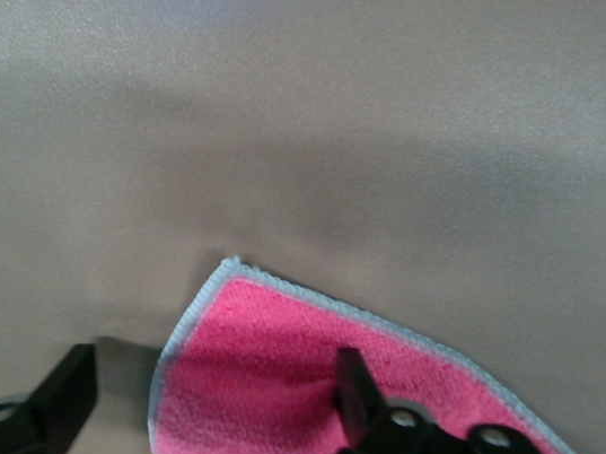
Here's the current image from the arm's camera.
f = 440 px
Euclidean distance, fingertips → the towel seen at [244, 378] (centimetres)? Just the number.
1.9
